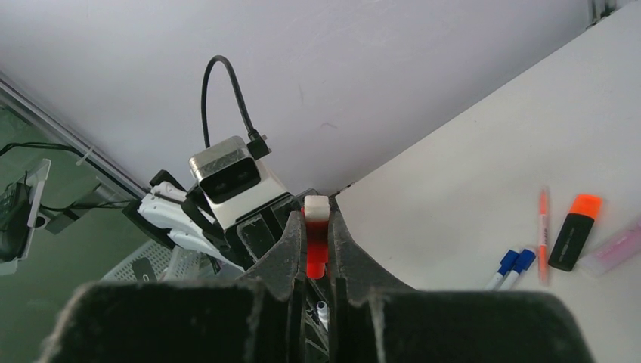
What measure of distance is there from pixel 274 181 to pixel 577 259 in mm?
365

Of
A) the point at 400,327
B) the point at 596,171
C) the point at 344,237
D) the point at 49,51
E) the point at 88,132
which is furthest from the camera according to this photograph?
the point at 88,132

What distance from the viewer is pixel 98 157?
0.639 m

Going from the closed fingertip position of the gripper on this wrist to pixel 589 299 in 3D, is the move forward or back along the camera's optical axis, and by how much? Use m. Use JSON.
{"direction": "forward", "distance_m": 0.194}

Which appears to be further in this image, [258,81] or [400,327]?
[258,81]

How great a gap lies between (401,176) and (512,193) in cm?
21.0

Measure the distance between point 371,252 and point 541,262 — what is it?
0.818 feet

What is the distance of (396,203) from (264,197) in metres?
0.399

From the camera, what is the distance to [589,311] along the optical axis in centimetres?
33.6

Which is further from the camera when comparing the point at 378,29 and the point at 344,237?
the point at 378,29

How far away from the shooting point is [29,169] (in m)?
0.619

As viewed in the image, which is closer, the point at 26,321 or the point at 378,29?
the point at 378,29

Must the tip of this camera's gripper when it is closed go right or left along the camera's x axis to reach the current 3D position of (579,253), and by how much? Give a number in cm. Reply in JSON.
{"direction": "right", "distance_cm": 29.7}

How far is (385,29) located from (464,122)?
0.242 m

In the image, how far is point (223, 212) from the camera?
246 mm

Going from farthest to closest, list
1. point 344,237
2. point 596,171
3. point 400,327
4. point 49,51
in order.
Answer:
point 49,51 > point 596,171 > point 344,237 > point 400,327

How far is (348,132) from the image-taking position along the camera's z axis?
73.1 centimetres

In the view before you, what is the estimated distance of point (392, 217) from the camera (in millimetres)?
588

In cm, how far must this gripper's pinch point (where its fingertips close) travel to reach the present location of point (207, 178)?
10.5

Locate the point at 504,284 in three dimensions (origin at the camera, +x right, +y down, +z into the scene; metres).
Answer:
(0.222, 0.126, 0.396)

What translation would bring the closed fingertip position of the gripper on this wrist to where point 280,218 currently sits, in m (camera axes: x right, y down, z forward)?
(-0.029, 0.010, 0.083)

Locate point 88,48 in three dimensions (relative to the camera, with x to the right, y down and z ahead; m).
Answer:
(-0.402, -0.228, 0.552)

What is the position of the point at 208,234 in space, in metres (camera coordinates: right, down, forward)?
(-0.142, 0.065, 0.402)

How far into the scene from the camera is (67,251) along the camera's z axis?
3.471 feet

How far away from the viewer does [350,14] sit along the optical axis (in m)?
0.601

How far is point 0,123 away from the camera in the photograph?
0.585 meters

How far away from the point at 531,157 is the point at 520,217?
11.5cm
